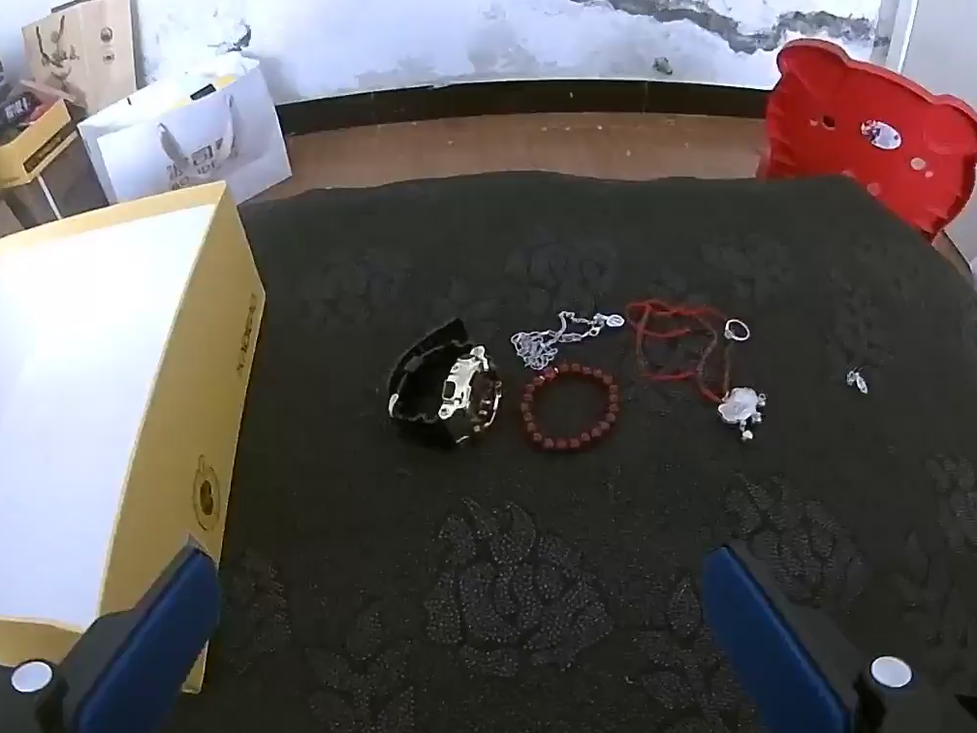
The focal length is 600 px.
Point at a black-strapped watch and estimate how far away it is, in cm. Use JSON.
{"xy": [445, 386], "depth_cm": 33.1}
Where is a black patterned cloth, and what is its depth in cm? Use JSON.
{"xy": [466, 701], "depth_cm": 25.7}
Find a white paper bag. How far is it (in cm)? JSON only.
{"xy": [208, 123], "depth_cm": 115.7}
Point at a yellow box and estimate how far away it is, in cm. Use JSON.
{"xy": [57, 430], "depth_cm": 37.6}
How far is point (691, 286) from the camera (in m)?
0.435
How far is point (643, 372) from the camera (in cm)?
38.3
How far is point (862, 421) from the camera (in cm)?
34.2
